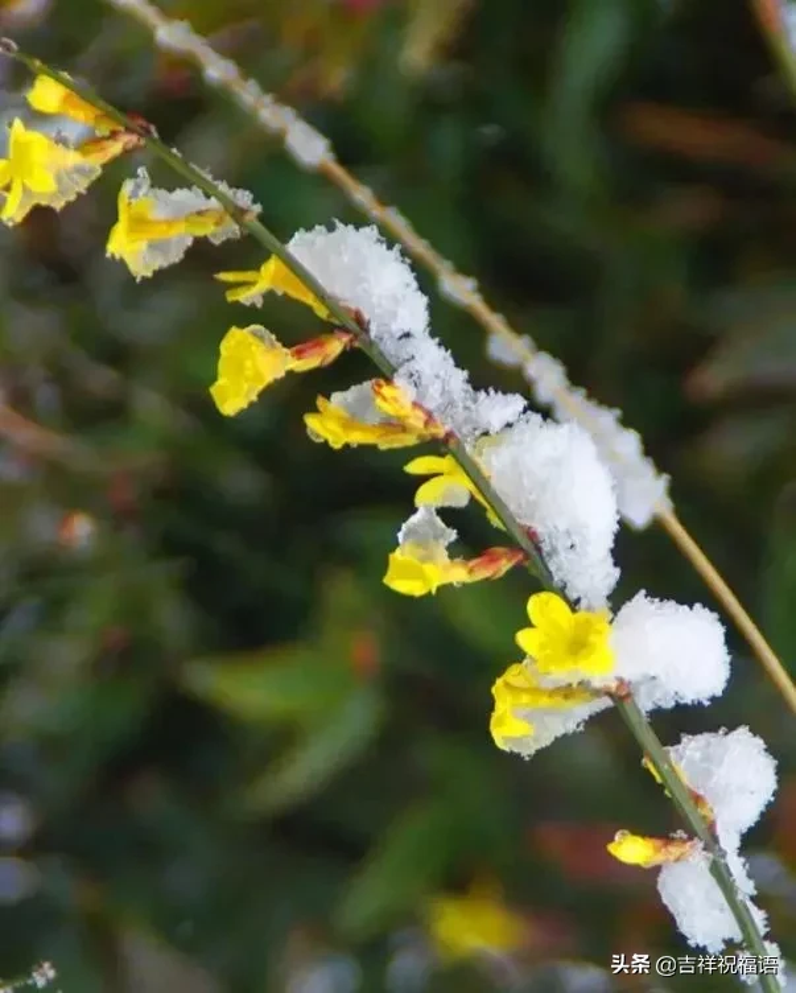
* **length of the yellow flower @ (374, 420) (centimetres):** 2.6
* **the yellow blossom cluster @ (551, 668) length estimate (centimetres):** 2.9
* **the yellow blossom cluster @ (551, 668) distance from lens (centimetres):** 29.5
